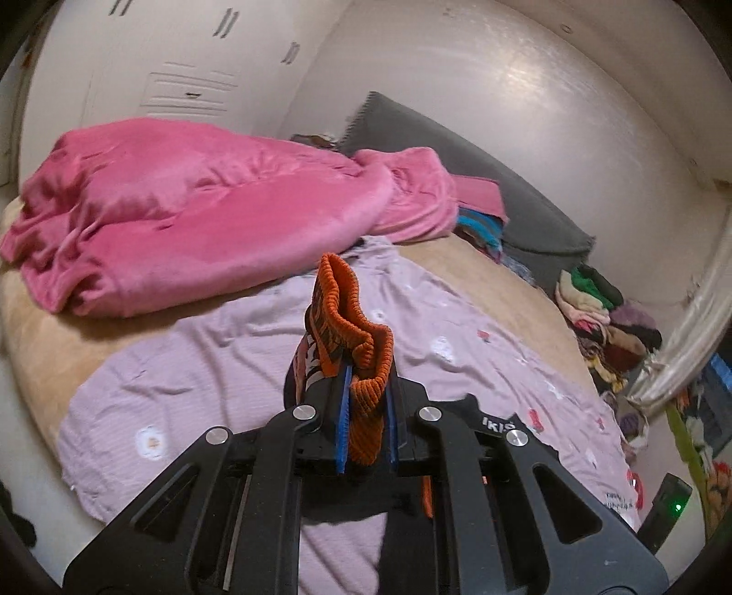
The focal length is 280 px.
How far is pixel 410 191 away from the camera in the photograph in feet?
4.111

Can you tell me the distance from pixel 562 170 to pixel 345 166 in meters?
1.835

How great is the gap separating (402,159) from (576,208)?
162.0 cm

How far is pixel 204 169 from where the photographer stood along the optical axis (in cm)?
41.8

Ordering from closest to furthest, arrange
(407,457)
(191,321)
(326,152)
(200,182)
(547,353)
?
(407,457) < (191,321) < (200,182) < (547,353) < (326,152)

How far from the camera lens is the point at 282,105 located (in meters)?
2.162

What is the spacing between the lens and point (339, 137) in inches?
87.50

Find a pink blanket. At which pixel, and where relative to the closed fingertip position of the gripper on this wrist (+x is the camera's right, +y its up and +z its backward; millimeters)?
[183, 206], offset (-290, 171, -237)

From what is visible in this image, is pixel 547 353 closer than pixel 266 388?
No

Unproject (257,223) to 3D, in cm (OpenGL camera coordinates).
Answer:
(-18.0, 11.4, -43.8)

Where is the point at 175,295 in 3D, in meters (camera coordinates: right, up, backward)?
(-0.229, -0.005, -0.285)

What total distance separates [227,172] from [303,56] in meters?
2.285

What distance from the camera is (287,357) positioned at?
0.361m

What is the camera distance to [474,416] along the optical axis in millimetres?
409

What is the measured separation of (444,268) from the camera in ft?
3.388

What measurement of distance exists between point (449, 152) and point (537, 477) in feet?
7.161

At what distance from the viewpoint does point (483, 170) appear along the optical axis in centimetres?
183.6

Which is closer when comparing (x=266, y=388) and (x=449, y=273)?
(x=266, y=388)
